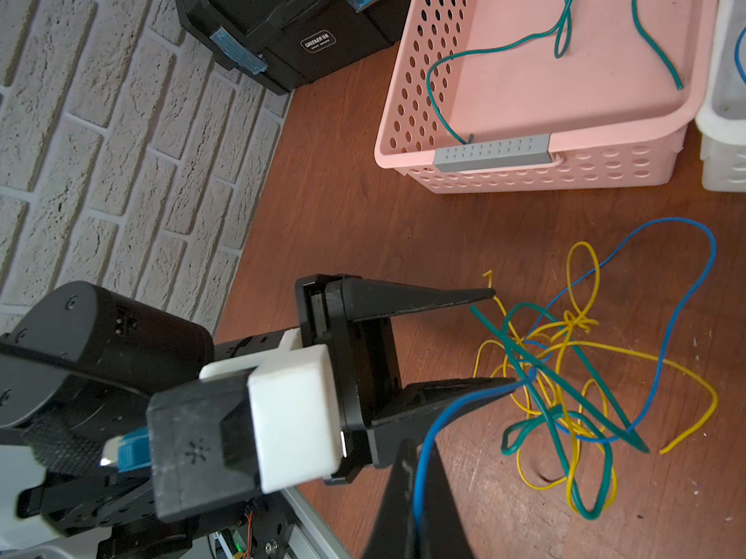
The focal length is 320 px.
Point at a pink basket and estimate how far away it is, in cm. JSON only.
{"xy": [601, 97], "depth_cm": 24.7}
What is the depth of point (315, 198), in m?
0.45
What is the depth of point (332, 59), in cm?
47.0
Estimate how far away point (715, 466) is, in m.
0.17
